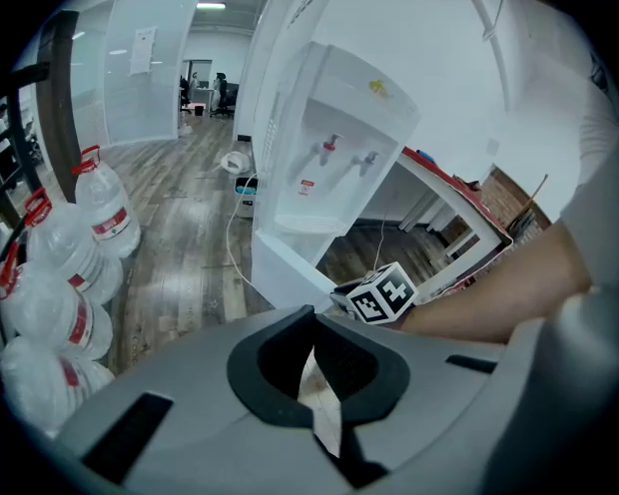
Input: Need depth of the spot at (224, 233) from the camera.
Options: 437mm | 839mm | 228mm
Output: 839mm
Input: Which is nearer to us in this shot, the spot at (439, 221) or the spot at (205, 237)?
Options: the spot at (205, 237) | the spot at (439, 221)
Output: the spot at (205, 237)
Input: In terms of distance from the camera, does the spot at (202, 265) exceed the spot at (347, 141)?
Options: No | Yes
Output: Yes
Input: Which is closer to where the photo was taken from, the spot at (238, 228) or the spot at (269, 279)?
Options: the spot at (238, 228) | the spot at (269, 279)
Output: the spot at (269, 279)
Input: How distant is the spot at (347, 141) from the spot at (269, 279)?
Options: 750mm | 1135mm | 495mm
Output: 495mm
